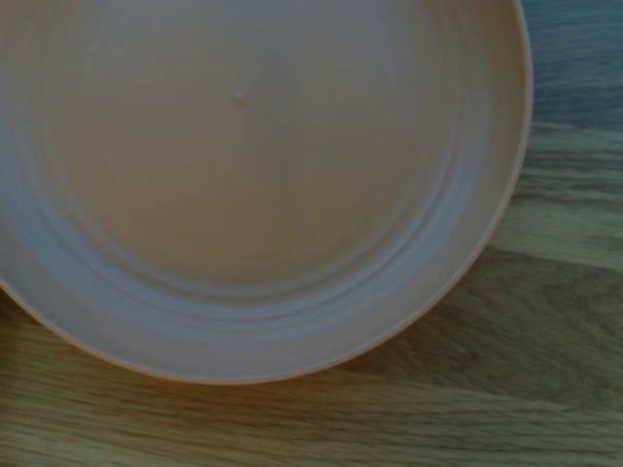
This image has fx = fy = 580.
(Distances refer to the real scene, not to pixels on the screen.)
Question: What's the length of the vector from pixel <156, 97> to pixel <276, 224>?
Answer: about 6.4 cm

Question: depth of pixel <276, 224>
Answer: about 21.1 cm

Question: Based on this photo, what's the distance between pixel <336, 45> and pixel <598, 283>?
Answer: about 12.7 cm

Question: What distance is pixel <81, 172> from the camera at?
Answer: about 21.3 cm

Question: From the camera, how far is pixel <598, 283>?
Answer: about 20.9 cm

